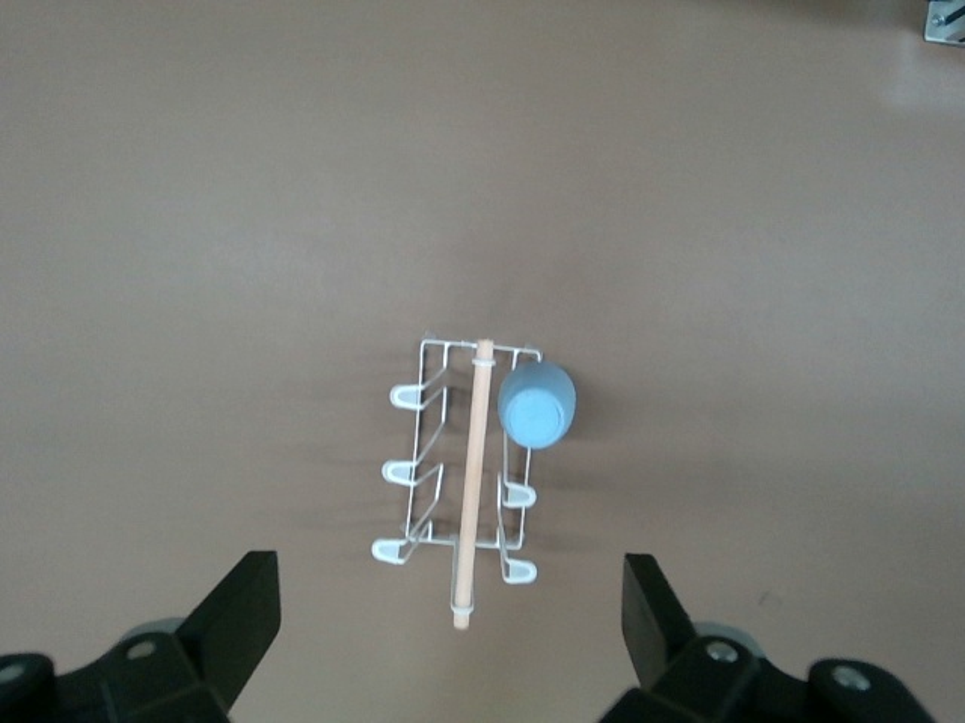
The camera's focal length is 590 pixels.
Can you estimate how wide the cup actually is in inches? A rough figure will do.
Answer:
3
